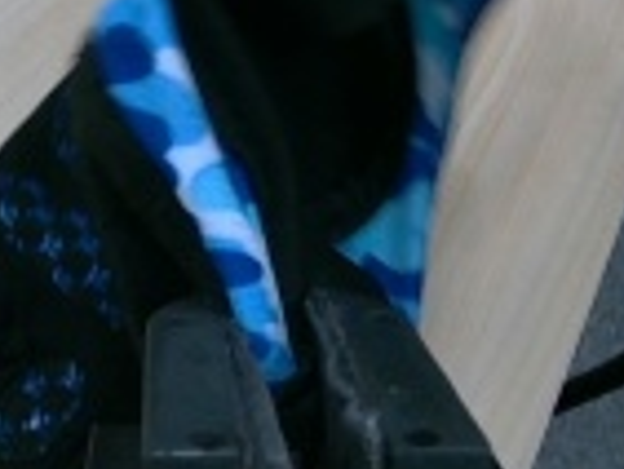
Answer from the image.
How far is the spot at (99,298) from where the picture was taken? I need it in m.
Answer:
roughly 0.16 metres
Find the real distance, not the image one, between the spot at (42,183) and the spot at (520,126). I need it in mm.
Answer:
roughly 126 millimetres
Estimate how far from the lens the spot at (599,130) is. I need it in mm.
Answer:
roughly 257 millimetres
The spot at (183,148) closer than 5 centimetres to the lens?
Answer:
no
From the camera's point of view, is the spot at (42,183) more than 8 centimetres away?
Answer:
yes
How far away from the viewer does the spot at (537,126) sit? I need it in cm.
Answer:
roughly 25 centimetres
